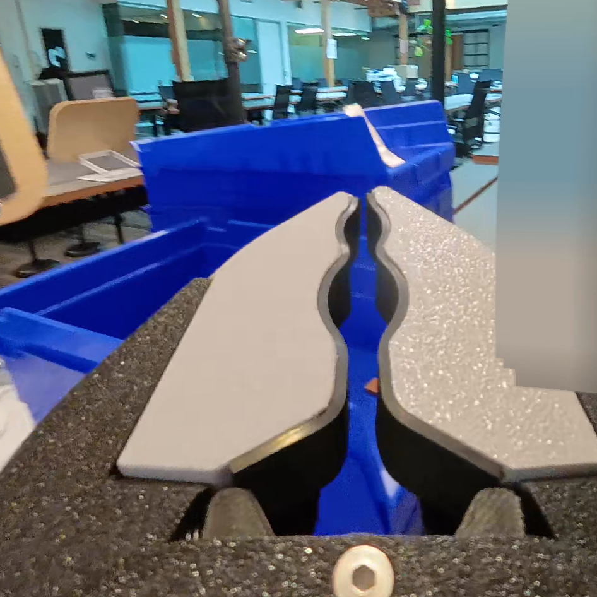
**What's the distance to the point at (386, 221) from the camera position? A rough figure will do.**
It's roughly 11 centimeters from the lens.

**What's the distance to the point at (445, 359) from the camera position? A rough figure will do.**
It's roughly 8 centimeters from the lens.

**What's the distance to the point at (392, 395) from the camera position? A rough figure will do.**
It's roughly 7 centimeters from the lens.

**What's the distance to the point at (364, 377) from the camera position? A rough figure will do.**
It's roughly 42 centimeters from the lens.

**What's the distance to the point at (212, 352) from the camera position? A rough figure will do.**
It's roughly 8 centimeters from the lens.

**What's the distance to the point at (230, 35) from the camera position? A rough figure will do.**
It's roughly 77 centimeters from the lens.

